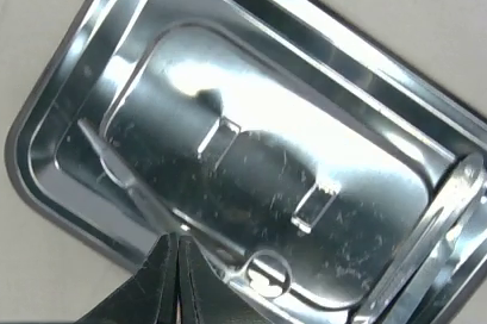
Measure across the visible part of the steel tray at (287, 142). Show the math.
Physical size ≈ 25.0 cm
Edges: (68, 32), (466, 297)
Size in pixels = √((466 − 68)² + (297 − 32)²) = 478 px
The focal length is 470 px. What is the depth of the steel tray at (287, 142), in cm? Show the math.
Depth = focal length × physical size ÷ size in pixels = 470 × 25.0 ÷ 478 = 24.6 cm
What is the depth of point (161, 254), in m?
0.122
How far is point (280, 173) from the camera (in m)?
0.243
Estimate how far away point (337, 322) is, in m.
0.256
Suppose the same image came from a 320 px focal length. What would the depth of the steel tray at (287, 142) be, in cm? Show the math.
Depth = focal length × physical size ÷ size in pixels = 320 × 25.0 ÷ 478 = 16.7 cm
